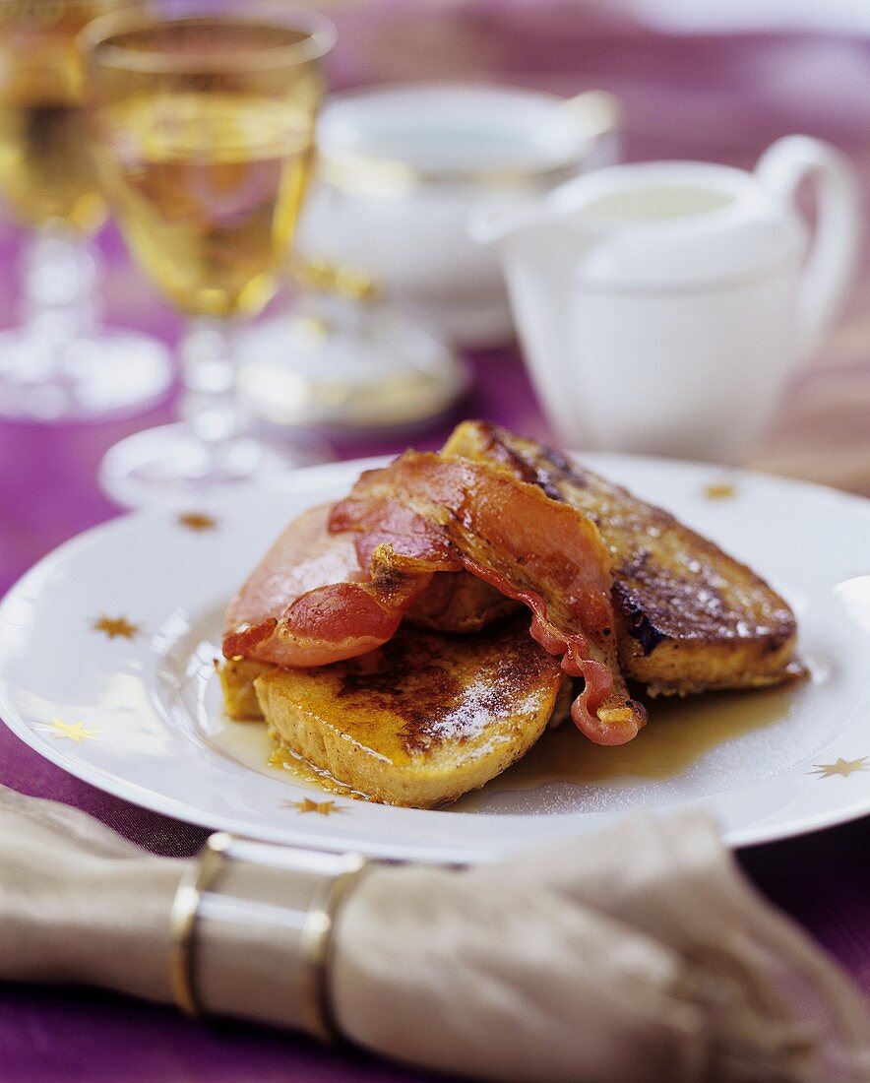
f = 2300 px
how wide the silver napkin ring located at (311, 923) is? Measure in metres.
That'd be about 0.038 metres.
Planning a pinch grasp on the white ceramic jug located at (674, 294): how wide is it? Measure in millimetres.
Approximately 116 millimetres.
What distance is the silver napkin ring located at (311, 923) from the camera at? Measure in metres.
Depth: 0.457 metres.
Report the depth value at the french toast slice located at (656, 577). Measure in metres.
About 0.590 metres from the camera.
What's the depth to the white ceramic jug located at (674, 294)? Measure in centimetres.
I'd estimate 72.6 centimetres.
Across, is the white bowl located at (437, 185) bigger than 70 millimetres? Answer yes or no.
yes
